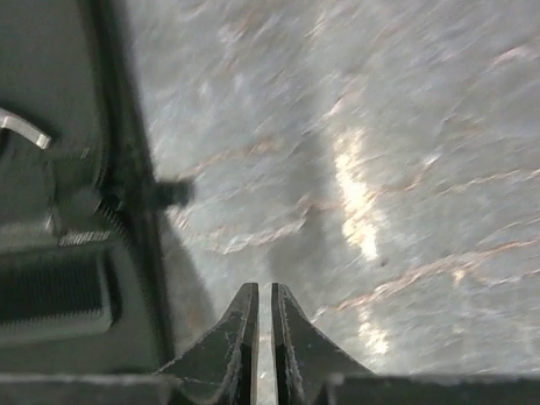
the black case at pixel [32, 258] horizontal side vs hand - Left.
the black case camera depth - 16.4 centimetres.
